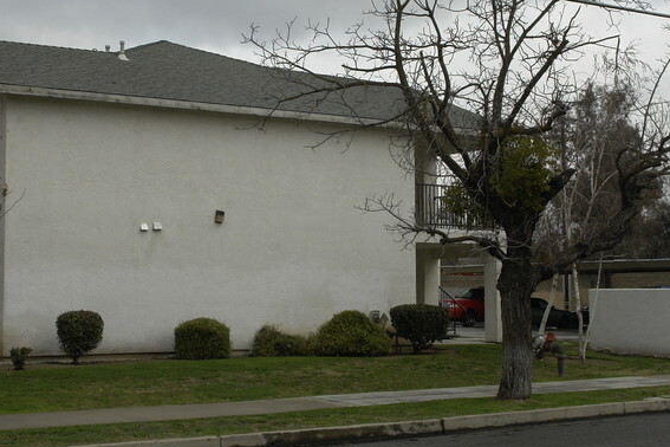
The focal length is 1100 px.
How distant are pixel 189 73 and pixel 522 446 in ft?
51.6

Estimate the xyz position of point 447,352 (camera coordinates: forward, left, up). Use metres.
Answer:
(25.44, -2.56, -2.96)

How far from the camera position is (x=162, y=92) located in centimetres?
2365

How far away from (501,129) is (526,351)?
3.32m

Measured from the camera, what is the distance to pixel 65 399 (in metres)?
16.2

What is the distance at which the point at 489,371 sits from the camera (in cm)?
2156

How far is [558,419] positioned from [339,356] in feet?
30.4

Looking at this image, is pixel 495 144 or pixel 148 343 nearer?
pixel 495 144

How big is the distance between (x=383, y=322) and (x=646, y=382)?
8096 millimetres

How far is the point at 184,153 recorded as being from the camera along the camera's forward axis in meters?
24.1

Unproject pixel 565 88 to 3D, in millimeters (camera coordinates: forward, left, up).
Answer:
(17465, -3610, 2129)

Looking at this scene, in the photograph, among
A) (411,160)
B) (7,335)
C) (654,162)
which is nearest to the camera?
(654,162)

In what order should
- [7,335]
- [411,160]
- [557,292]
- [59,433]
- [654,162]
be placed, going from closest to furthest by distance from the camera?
[59,433] < [654,162] < [7,335] < [411,160] < [557,292]

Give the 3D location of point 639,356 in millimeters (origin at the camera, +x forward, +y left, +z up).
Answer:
(25977, -7050, -3076)

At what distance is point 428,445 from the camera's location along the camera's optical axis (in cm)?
1277

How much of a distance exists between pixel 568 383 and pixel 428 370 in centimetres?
297

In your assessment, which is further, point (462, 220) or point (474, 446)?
point (462, 220)

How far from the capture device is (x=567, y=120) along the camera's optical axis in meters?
20.7

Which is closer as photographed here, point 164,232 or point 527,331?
point 527,331

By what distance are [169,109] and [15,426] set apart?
11723 millimetres

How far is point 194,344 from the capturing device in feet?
74.1

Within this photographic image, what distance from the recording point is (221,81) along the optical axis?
26.0 meters

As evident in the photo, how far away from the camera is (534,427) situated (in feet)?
47.7
